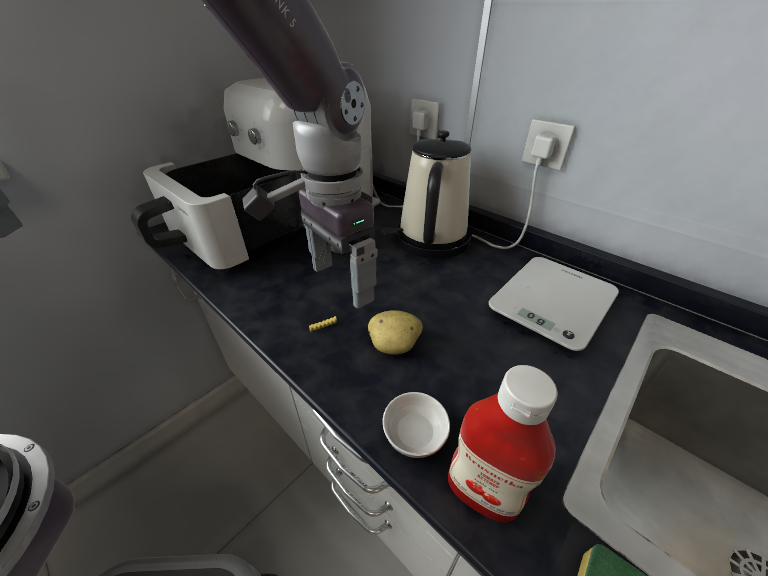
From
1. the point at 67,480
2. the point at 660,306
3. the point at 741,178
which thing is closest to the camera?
the point at 741,178

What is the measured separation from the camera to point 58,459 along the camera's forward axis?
3.143 ft

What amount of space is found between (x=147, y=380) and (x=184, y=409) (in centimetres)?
20.3

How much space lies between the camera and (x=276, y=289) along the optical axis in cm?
67.5

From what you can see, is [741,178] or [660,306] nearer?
[741,178]

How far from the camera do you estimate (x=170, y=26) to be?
2.414ft

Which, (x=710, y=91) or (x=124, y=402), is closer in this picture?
(x=710, y=91)

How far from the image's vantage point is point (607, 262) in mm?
686

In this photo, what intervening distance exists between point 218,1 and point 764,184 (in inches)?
29.13

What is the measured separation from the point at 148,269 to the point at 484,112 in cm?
93.7

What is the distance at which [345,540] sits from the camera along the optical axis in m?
0.981

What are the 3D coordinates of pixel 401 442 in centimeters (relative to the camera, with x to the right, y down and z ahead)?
(2.2, 19.5, 42.6)

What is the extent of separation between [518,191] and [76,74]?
0.939m

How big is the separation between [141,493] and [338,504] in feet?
2.070

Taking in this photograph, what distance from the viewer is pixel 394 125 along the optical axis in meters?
0.928

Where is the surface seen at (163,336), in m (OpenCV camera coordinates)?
(-0.672, 0.148, 1.031)

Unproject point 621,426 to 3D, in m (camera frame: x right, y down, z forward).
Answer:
(0.317, 0.185, 0.451)

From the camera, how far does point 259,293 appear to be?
666mm

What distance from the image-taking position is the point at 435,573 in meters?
0.667

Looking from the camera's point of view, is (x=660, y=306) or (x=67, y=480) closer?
(x=660, y=306)

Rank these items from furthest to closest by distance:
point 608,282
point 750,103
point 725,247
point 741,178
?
point 608,282
point 725,247
point 741,178
point 750,103

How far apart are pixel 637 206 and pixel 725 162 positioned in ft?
0.418

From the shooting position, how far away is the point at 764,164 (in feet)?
1.641
